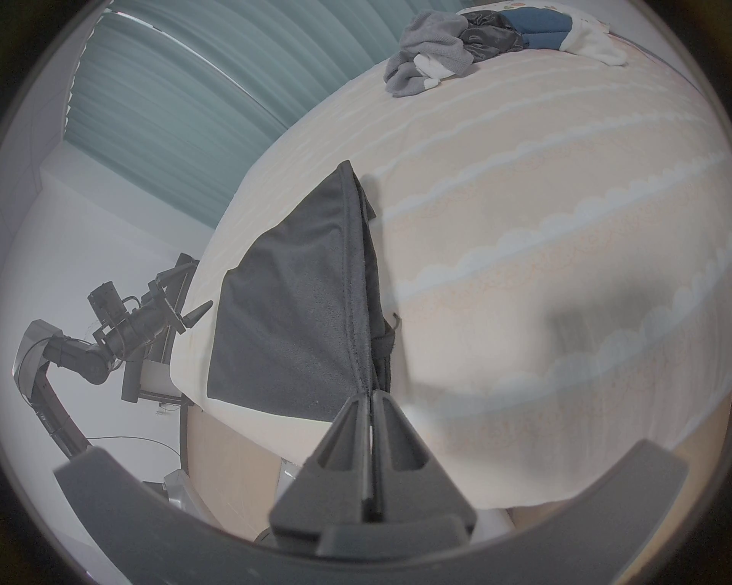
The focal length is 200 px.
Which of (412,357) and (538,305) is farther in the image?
(412,357)

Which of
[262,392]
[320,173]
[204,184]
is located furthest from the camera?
[204,184]

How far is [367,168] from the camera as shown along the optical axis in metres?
0.216

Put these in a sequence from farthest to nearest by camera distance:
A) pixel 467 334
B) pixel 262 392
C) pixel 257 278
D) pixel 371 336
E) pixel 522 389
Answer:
pixel 257 278 > pixel 262 392 > pixel 371 336 > pixel 467 334 > pixel 522 389

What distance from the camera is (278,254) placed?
0.212 m

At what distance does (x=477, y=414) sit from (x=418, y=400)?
32 mm

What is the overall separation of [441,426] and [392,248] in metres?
0.123

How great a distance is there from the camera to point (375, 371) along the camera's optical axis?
110 mm

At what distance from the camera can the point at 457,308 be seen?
0.106 m

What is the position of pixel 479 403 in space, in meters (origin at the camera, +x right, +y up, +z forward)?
(0.055, -0.054, 0.081)

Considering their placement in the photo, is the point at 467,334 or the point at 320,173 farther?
the point at 320,173

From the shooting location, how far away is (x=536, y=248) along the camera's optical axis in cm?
8.9

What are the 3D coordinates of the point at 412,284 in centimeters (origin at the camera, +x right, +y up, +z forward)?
(3.1, 0.6, 12.9)

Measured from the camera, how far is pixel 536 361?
0.238ft

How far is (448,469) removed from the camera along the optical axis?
0.249 ft

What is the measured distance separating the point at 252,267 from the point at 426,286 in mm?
227

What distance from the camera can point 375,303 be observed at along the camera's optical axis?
0.429 feet

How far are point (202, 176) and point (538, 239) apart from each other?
7.968 feet

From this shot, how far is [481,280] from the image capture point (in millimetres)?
103

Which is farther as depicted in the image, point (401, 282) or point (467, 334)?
point (401, 282)

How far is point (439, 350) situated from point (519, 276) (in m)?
0.060

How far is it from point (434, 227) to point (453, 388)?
10.7cm

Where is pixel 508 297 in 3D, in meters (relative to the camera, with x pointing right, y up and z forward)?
(0.076, -0.002, 0.091)
